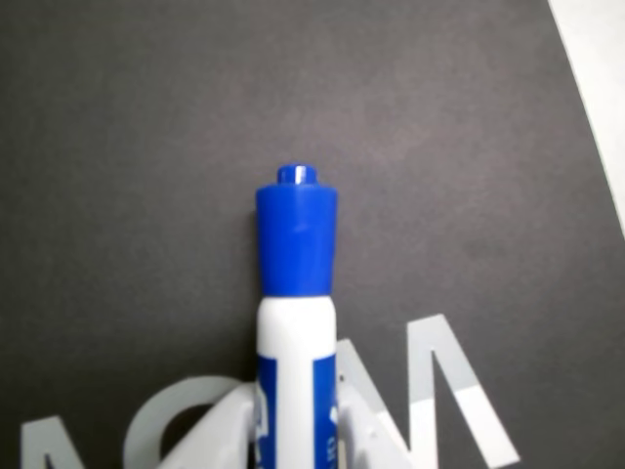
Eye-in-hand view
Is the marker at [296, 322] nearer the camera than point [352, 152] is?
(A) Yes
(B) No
A
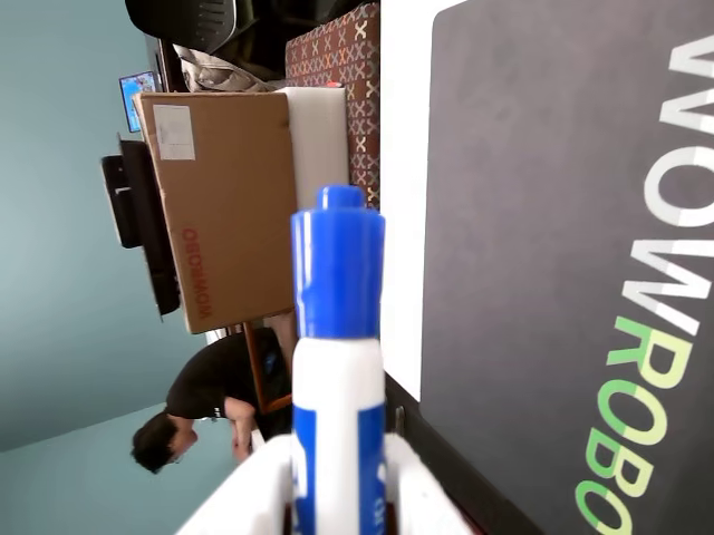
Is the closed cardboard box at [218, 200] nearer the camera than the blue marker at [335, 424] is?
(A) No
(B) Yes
A
